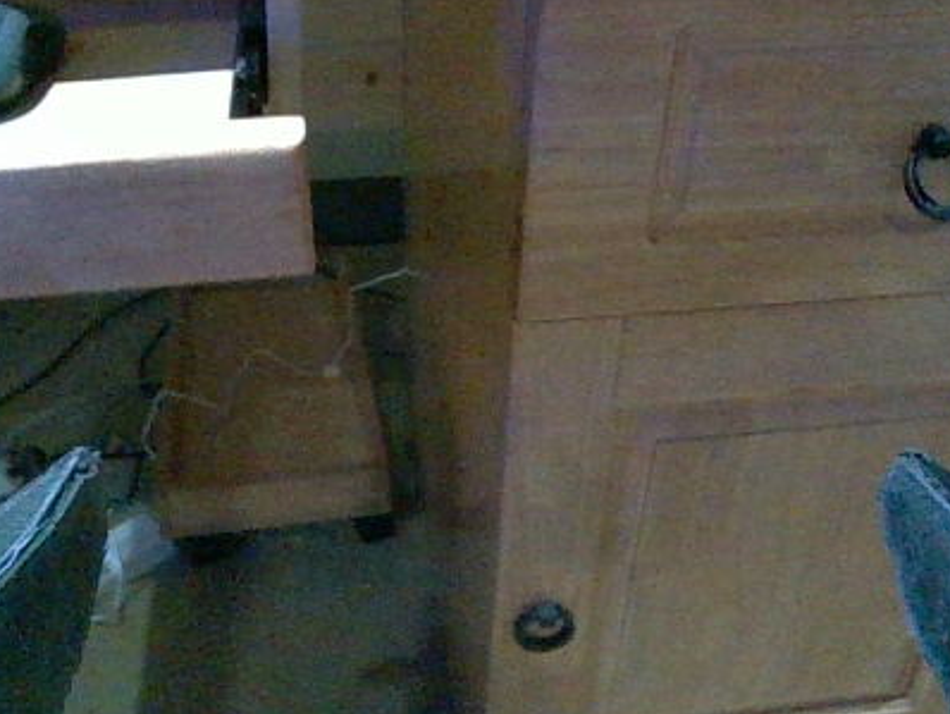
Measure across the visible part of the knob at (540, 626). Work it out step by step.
True span ≈ 4.0 cm
Endpoints: (517, 639), (570, 612)
Span in pixels = √((570 − 517)² + (639 − 612)²) = 59 px
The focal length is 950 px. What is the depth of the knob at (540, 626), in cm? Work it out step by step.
Depth = focal length × true span / span in pixels = 950 × 4.0 / 59 = 64.4 cm
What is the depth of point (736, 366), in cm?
52.3
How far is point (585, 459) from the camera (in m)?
0.551
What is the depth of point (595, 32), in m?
0.408
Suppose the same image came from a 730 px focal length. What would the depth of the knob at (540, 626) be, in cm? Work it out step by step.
Depth = focal length × true span / span in pixels = 730 × 4.0 / 59 = 49.5 cm
